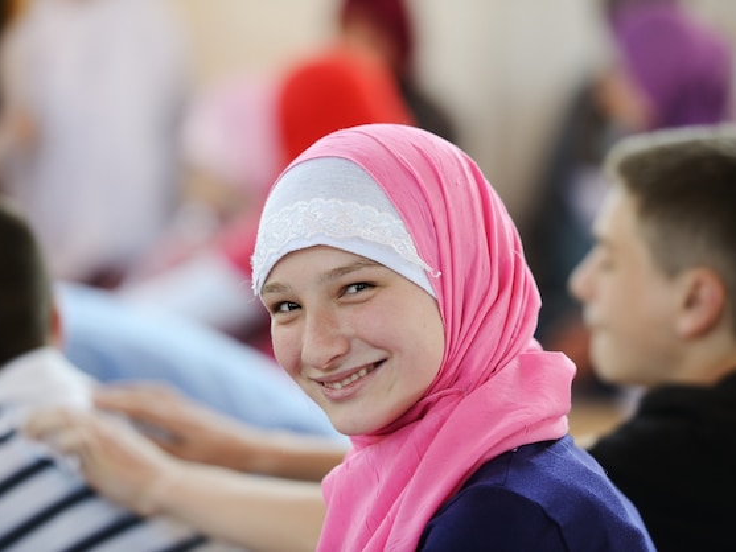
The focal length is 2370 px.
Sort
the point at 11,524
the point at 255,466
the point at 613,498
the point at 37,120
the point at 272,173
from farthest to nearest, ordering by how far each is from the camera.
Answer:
the point at 37,120, the point at 272,173, the point at 255,466, the point at 11,524, the point at 613,498

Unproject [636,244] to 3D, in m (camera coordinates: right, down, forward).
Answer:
(0.35, -0.04, 3.09)

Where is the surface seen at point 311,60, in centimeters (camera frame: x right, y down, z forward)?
(-17, -63, 692)

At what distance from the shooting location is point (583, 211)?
9.45 metres

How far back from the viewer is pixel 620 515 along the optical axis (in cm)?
210

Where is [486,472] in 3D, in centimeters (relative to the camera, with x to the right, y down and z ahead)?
(10, 17, 209)

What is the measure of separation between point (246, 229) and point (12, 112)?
136 inches

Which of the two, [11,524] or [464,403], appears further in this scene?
[11,524]

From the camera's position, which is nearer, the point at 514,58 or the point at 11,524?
the point at 11,524

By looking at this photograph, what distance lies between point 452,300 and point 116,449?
2.54ft

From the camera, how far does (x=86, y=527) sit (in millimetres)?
2742

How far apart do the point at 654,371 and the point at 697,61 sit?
17.9 ft

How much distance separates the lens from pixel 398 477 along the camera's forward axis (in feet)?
7.21

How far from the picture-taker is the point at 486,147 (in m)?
10.2

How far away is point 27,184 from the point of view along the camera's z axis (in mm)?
9505

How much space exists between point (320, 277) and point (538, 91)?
8.05m

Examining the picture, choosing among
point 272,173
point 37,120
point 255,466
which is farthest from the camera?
point 37,120

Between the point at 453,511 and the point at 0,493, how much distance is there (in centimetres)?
87

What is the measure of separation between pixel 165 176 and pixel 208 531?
6660 mm

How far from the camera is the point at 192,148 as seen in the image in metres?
8.41

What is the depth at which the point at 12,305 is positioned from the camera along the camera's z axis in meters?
3.13

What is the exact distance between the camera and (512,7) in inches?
397

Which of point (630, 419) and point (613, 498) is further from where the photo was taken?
point (630, 419)
